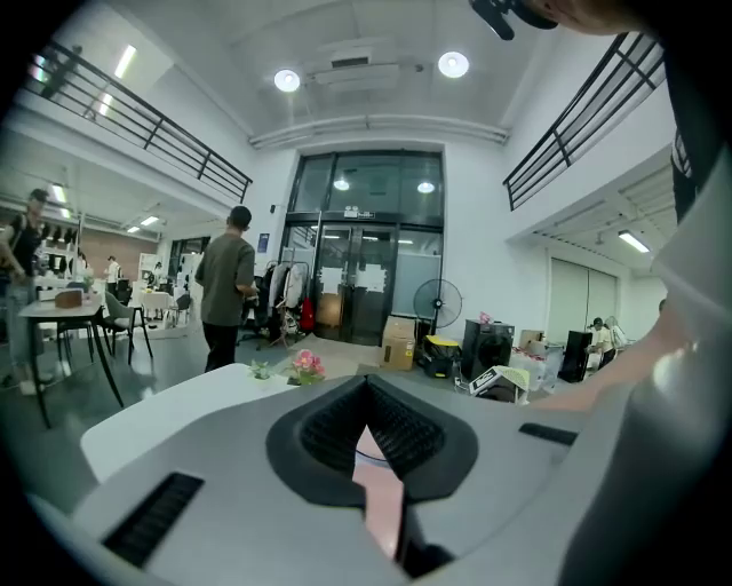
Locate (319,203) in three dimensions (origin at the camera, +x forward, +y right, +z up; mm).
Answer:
(4138, -1193, 2276)

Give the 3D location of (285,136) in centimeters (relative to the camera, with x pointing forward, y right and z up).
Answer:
(354.5, -218.6, 420.0)

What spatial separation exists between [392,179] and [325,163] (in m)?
2.02

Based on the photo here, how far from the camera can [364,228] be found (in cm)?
383.7

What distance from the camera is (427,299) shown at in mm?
3454

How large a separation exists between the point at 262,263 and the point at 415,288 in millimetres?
3667

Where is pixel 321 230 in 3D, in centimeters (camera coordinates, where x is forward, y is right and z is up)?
(400.1, -105.9, 146.0)

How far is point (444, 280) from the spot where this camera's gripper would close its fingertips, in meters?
3.39

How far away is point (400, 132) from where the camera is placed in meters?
3.43

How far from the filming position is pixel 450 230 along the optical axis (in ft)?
10.79

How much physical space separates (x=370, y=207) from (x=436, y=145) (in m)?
2.38

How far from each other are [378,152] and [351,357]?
5.00 m

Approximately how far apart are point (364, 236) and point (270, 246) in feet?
7.51

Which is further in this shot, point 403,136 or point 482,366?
point 403,136

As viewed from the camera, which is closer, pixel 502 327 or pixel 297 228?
pixel 502 327

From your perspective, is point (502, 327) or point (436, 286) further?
point (436, 286)

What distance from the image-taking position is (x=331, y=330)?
389.3 centimetres

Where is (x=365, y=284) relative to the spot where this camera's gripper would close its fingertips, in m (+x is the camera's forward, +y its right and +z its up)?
(3.681, -0.018, 0.198)

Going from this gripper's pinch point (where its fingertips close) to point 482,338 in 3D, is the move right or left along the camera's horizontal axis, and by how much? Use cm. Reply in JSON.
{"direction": "right", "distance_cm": 176.1}

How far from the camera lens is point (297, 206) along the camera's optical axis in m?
4.28

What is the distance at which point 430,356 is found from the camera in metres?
2.48

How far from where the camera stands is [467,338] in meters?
2.67

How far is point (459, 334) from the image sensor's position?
3195 mm

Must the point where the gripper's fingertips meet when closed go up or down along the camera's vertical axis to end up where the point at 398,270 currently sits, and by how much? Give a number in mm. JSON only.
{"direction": "up", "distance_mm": 498}

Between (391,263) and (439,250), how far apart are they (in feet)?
3.66
